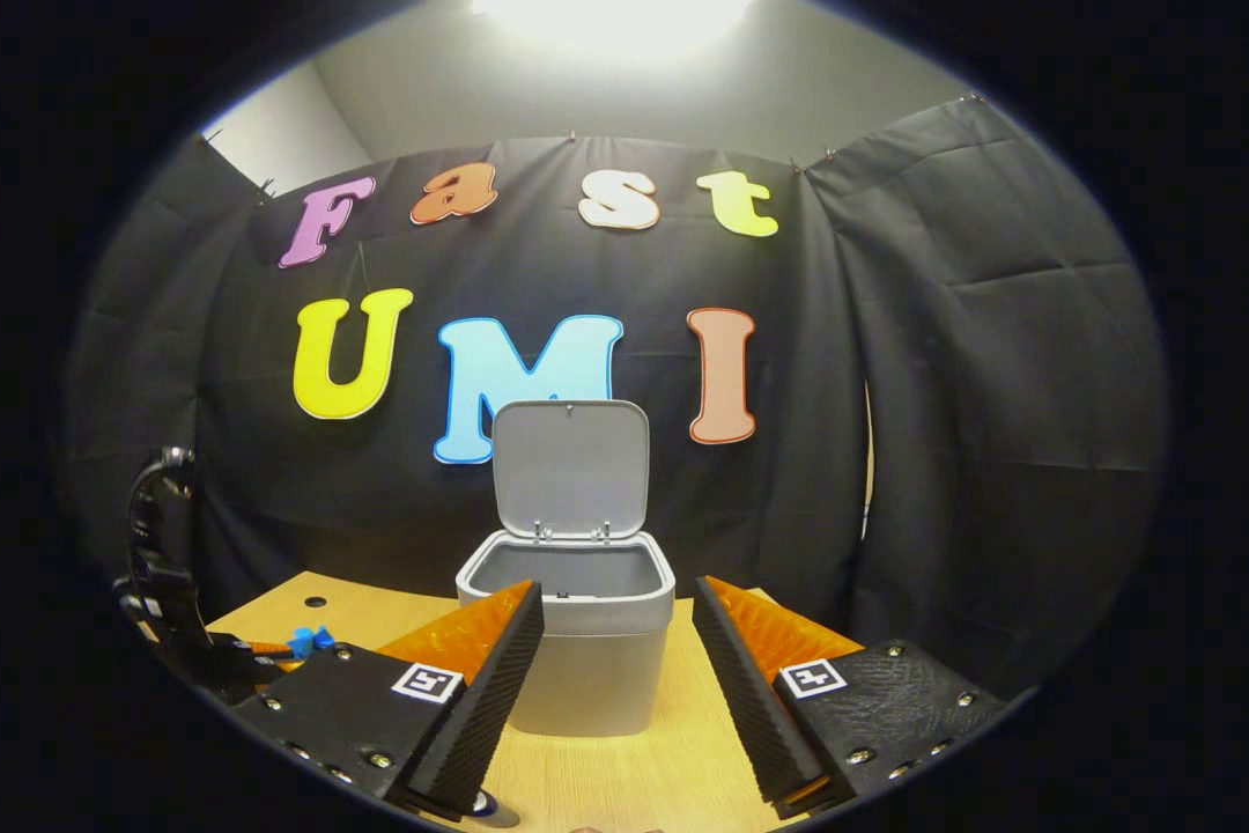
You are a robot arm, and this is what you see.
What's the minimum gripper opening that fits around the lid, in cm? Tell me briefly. The lid: about 18.8 cm.
